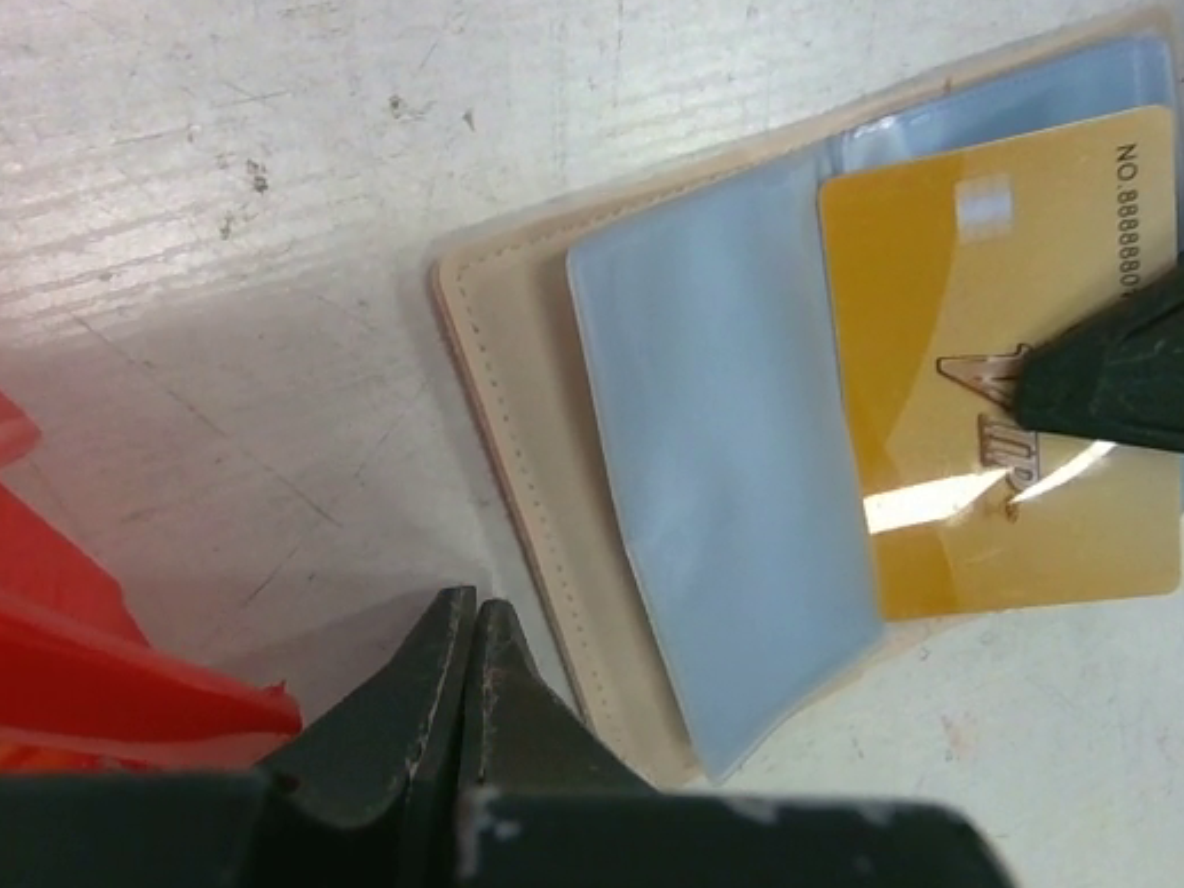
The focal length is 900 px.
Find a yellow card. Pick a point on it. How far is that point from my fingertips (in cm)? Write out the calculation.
Where the fingertips would meet: at (475, 617), depth ~ 14.9 cm
Yellow card: at (972, 252), depth ~ 15.2 cm
Ahead = object depth - fingertip depth = 15.2 - 14.9 = 0.3 cm
Right of the fingertips ~ 8.4 cm
Down from the fingertips ~ -6.2 cm
Distance = sqrt(ahead**2 + right**2 + down**2) = sqrt(0.3**2 + 8.4**2 + (-6.2)**2) = 10.4 cm
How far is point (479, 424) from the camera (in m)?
0.148
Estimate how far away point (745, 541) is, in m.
0.159
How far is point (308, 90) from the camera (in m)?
0.131
